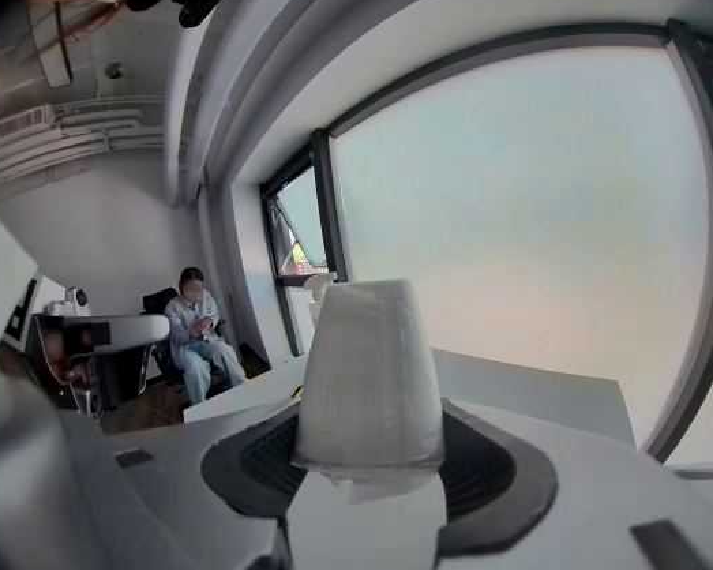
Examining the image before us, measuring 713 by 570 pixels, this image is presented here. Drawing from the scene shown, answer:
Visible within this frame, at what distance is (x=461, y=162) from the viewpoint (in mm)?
642

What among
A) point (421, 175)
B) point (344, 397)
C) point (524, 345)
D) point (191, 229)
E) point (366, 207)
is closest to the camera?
point (344, 397)

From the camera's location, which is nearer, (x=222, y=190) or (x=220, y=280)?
(x=222, y=190)

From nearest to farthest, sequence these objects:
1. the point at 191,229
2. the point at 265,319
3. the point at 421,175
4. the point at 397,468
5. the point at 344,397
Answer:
1. the point at 397,468
2. the point at 344,397
3. the point at 421,175
4. the point at 265,319
5. the point at 191,229

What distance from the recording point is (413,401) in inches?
3.07

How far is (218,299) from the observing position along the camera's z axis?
213.5 cm

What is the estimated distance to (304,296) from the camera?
1665mm

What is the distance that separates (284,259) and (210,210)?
1179 millimetres

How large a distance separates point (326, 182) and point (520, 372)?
117.9 cm

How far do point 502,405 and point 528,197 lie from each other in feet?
2.047

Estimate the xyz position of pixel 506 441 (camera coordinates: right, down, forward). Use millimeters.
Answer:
(52, 54, 50)

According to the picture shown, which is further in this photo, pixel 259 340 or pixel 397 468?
pixel 259 340

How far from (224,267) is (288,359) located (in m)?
1.310

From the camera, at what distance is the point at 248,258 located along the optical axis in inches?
67.29

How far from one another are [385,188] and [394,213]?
0.417 ft

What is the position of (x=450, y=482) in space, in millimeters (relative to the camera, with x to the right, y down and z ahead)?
(43, 94, 67)

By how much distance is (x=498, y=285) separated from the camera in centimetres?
64.3

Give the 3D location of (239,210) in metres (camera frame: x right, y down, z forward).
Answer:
(-1.002, -0.643, 1.628)

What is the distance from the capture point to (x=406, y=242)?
0.894 metres

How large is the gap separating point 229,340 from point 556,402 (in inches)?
114.44

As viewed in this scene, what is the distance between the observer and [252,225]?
1707 millimetres

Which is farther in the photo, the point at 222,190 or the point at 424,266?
the point at 222,190

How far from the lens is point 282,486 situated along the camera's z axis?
0.068m
